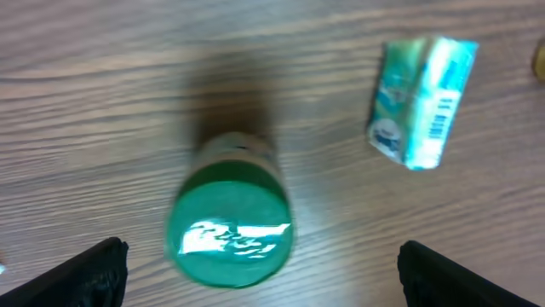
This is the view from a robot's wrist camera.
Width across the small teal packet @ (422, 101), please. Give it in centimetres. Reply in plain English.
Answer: The small teal packet @ (422, 101) measures 5.3 centimetres across.
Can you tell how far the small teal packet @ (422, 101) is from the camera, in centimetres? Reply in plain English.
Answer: The small teal packet @ (422, 101) lies at roughly 15.7 centimetres from the camera.
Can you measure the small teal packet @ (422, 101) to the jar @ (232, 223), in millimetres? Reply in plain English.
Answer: Measured point to point, the small teal packet @ (422, 101) and the jar @ (232, 223) are 126 millimetres apart.
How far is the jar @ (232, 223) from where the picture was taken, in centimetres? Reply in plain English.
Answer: Measured from the camera, the jar @ (232, 223) is 11.9 centimetres away.
